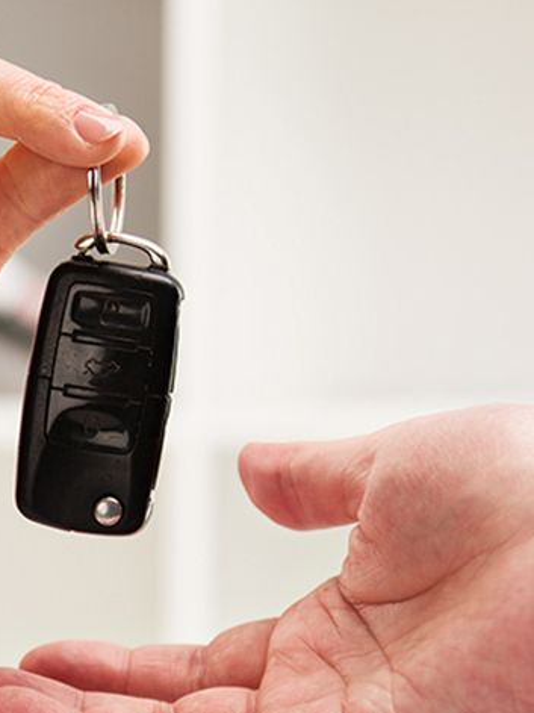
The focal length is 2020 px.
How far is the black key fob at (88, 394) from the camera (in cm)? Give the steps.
Endpoints: (118, 261), (75, 532)
True size ~ 6.8 cm
Size in the image = sqrt((118 - 75)**2 + (532 - 261)**2) = 274 px
Depth = focal length * true size / size in the image = 2020 * 6.8 / 274 = 50.1 cm
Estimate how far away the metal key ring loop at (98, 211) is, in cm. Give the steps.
Endpoints: (99, 168), (99, 253)
True size ~ 2.1 cm
Size in the image = 253 - 168 = 85 px
Depth = focal length * true size / size in the image = 2020 * 2.1 / 85 = 49.9 cm
